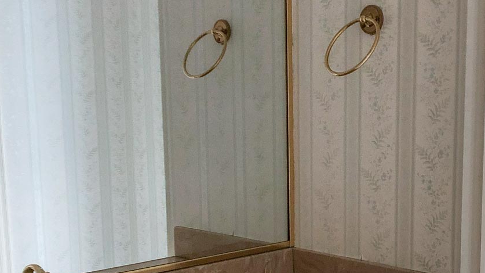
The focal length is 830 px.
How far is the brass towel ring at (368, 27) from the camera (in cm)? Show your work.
Endpoints: (382, 10), (325, 68)
Physical size ≈ 19.8 cm
Size in the image = √((382 − 325)² + (68 − 10)²) = 81 px
Depth = focal length × physical size ÷ size in the image = 830 × 19.8 ÷ 81 = 202.9 cm
